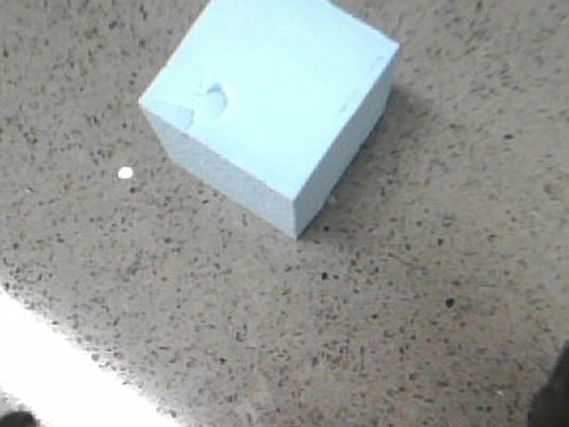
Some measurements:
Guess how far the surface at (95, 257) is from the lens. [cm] 29.5
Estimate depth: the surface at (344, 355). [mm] 284
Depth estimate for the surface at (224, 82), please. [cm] 24.4
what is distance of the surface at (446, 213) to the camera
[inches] 11.7
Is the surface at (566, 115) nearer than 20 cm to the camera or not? no
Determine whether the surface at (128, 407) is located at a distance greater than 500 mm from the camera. no
